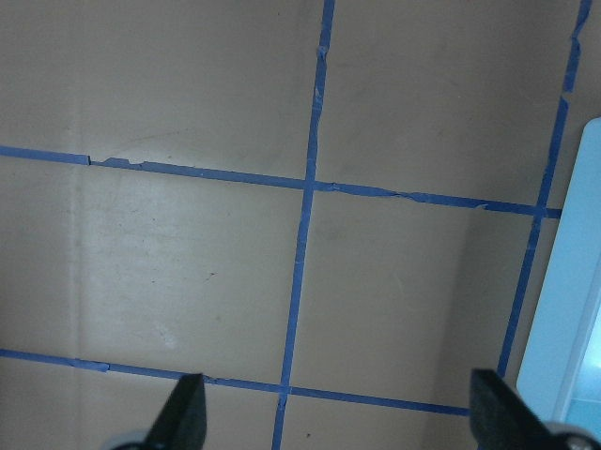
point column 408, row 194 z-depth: 450 millimetres
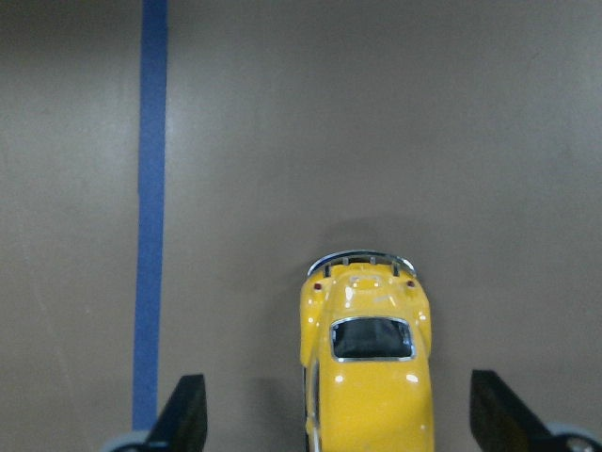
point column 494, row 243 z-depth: 179 millimetres
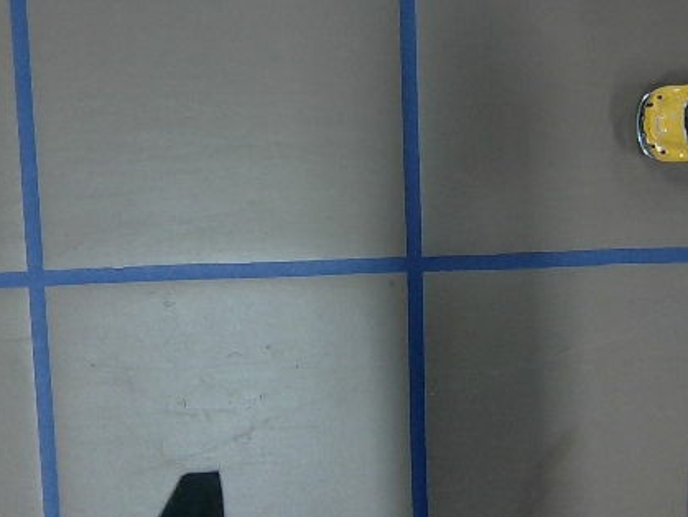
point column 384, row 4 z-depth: 471 millimetres
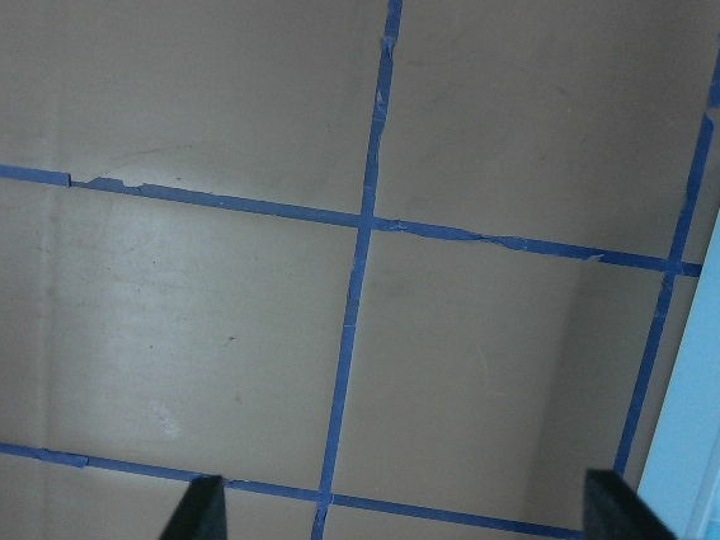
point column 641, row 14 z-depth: 418 millimetres
